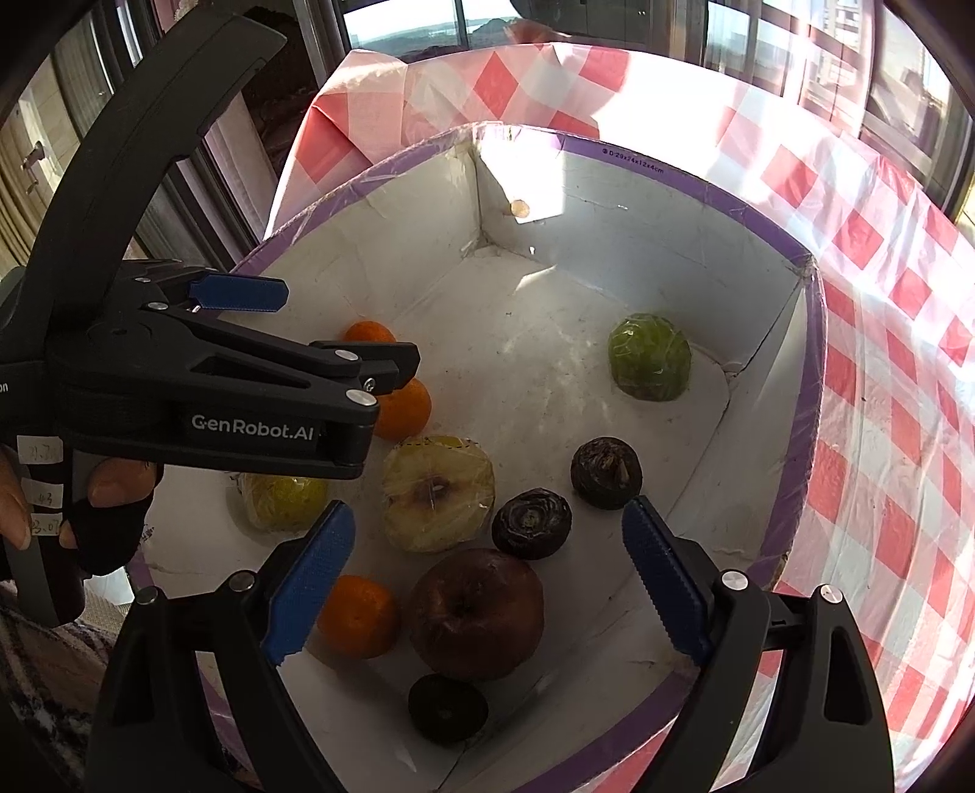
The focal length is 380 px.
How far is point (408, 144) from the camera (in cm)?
22.7
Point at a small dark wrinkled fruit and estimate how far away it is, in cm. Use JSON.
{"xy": [533, 524], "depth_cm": 17.8}
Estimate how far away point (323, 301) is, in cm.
22.6
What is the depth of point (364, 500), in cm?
21.7
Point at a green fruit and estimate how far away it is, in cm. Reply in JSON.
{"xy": [648, 351], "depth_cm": 20.9}
